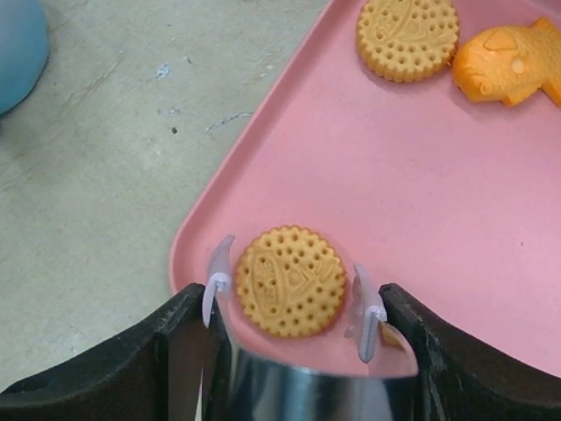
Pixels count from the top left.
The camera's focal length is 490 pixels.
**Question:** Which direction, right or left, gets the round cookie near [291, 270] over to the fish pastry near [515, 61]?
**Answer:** right

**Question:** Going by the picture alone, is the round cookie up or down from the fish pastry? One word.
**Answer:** down

